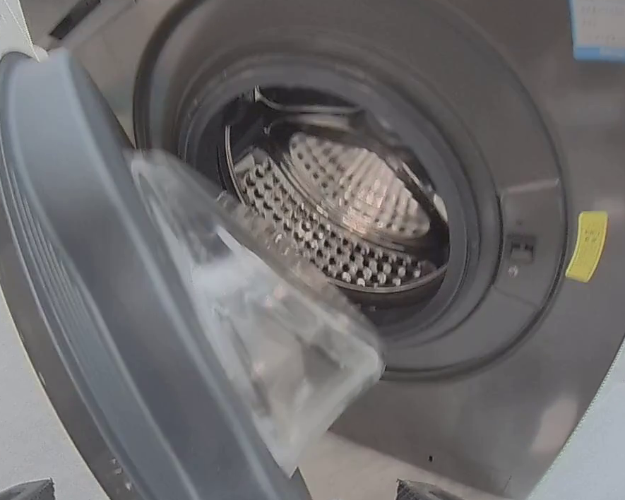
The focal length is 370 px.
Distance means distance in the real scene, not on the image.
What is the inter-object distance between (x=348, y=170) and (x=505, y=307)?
399 millimetres

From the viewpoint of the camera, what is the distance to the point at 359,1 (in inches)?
8.41

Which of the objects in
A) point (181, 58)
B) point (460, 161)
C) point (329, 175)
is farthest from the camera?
point (329, 175)

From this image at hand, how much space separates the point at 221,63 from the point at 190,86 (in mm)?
47

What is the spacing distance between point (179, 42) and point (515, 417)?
500mm

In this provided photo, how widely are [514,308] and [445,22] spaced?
0.22m

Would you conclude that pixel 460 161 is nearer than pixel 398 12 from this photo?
No

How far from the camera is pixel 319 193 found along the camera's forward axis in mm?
673

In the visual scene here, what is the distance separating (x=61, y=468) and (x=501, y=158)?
3.392 feet

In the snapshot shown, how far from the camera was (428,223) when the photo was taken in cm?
63.2

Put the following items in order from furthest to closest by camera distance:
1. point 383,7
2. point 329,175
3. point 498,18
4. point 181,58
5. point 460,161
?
point 329,175 → point 181,58 → point 460,161 → point 383,7 → point 498,18

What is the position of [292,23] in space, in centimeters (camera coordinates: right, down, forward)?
(-0.7, -15.9, 24.2)

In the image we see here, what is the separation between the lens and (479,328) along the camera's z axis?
1.093 feet

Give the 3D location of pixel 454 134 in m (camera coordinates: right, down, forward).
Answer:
(0.097, -0.078, 0.248)

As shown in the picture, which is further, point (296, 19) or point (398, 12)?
point (296, 19)

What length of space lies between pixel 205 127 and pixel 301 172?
0.36 meters

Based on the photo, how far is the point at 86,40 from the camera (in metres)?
0.32

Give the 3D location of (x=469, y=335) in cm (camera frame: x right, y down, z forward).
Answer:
(15.2, 7.7, 34.5)

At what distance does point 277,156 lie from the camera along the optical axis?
2.289ft

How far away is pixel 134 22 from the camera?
285 millimetres

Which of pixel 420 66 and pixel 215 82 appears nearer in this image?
pixel 420 66

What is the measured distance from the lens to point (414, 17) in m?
0.21

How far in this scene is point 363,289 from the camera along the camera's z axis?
473 mm
